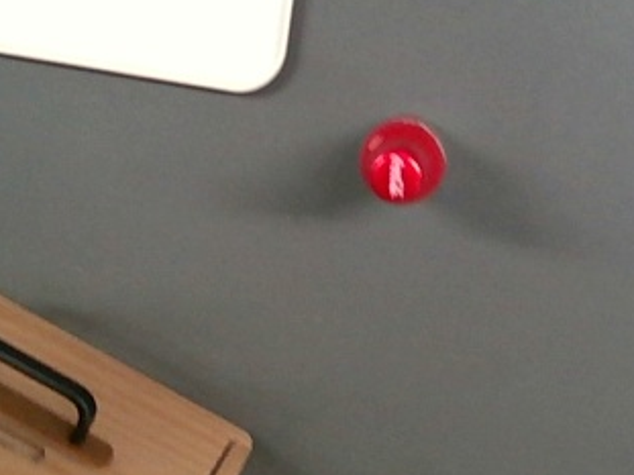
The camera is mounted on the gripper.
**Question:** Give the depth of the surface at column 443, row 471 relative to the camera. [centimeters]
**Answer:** 62.0

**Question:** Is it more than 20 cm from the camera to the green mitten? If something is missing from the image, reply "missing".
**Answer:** missing

